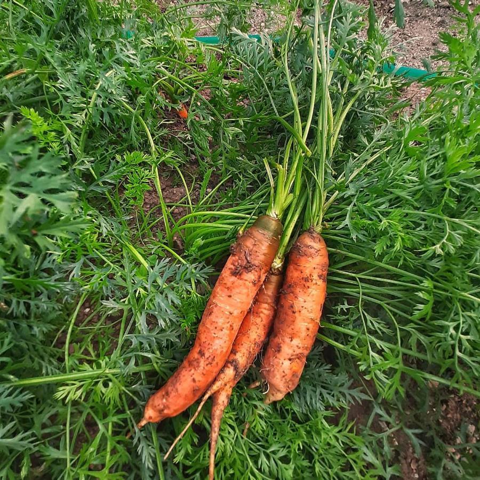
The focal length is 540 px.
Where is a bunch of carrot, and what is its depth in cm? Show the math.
Position in the image: (266, 280)
Edges: (212, 475), (333, 8)
Span in pixels = √((333 − 212)² + (475 − 8)²) = 482 px
Real span ≈ 38.0 cm
Distance = focal length × real span / span in pixels = 540 × 38.0 / 482 = 42.6 cm
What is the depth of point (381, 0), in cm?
59.4
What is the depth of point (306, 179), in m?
0.43
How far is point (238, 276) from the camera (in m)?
0.42
